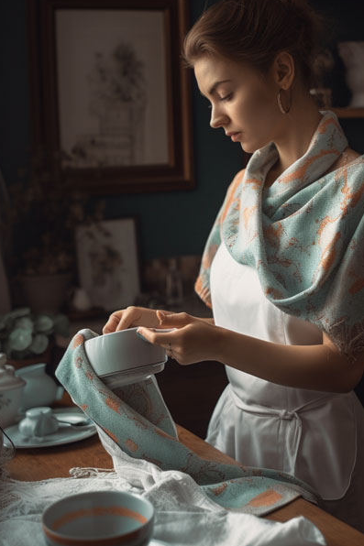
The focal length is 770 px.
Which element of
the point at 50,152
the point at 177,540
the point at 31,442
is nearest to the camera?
the point at 177,540

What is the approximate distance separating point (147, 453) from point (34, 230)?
1.83 meters

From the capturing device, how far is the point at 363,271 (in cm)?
146

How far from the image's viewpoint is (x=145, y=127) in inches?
122

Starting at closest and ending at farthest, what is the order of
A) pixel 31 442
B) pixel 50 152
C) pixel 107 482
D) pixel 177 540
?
pixel 177 540 < pixel 107 482 < pixel 31 442 < pixel 50 152

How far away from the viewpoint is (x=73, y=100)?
9.72ft

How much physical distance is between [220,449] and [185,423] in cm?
89

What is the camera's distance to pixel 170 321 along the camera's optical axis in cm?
136

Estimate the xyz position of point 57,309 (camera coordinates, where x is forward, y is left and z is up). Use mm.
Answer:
(2849, 459, -133)

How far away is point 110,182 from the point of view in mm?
3031

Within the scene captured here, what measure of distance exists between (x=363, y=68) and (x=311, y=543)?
2641mm

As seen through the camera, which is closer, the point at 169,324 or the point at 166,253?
the point at 169,324

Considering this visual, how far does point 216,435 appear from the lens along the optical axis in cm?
177

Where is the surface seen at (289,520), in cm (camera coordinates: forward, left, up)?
(96, -13, -31)

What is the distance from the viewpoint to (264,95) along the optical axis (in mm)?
1561

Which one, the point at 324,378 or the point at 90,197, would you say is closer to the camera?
the point at 324,378

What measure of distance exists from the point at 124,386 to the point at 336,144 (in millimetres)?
701

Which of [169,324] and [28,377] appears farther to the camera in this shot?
[28,377]

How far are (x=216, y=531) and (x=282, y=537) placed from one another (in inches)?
3.6

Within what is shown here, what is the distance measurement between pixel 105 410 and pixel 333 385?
1.62 ft

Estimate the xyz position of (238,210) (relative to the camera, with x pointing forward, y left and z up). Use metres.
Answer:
(1.79, -0.13, 0.15)

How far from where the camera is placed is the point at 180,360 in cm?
131

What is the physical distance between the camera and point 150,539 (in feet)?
2.89
